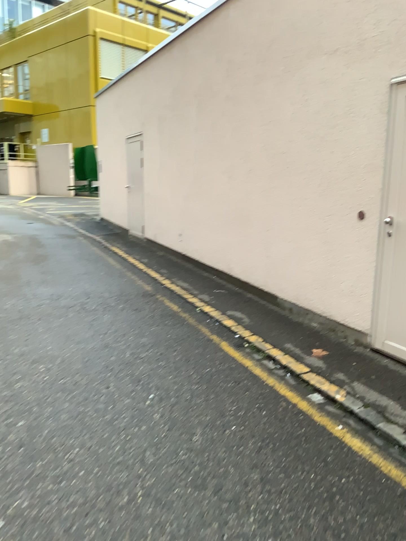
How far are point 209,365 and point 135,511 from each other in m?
1.62

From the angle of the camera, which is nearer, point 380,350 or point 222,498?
point 222,498

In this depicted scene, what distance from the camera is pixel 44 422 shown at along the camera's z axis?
2576mm

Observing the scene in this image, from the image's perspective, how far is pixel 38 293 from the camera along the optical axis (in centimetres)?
497

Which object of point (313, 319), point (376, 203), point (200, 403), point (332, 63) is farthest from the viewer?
point (313, 319)

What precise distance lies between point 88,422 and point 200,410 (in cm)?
69

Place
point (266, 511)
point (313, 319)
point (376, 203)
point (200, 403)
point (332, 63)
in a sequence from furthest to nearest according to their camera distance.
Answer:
1. point (313, 319)
2. point (332, 63)
3. point (376, 203)
4. point (200, 403)
5. point (266, 511)

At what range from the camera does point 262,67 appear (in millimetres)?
4820

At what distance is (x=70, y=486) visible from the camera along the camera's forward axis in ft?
6.80

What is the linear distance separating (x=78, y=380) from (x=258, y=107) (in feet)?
11.2

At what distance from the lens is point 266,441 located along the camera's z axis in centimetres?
252

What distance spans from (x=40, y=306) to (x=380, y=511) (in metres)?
3.61

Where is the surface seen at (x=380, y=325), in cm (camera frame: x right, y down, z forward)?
(143, 49, 359)

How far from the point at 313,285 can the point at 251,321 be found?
2.28 feet

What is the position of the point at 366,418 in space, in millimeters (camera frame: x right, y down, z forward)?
(1023, 962, 2807)

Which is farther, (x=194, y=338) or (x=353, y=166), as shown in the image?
(x=194, y=338)

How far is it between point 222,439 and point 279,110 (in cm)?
335

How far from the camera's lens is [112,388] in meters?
3.03

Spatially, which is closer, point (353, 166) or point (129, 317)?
point (353, 166)

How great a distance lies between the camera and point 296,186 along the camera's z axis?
442cm

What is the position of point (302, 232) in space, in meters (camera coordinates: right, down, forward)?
(0.98, -0.31, 4.37)

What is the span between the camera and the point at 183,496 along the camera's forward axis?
2.05m

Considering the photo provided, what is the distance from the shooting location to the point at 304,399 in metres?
3.03
